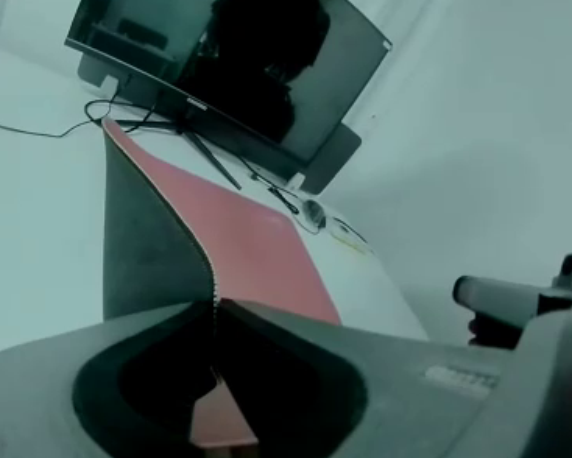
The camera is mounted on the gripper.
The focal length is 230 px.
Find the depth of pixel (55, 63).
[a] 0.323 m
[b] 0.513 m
a
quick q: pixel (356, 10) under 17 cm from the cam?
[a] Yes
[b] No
b
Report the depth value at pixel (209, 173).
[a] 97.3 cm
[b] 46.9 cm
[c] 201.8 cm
b
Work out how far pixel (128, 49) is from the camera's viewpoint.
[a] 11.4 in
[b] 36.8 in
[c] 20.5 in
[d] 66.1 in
a
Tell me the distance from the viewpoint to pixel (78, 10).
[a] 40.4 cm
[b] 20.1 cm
b
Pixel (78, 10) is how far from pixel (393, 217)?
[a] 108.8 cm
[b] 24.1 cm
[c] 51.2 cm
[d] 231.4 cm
a
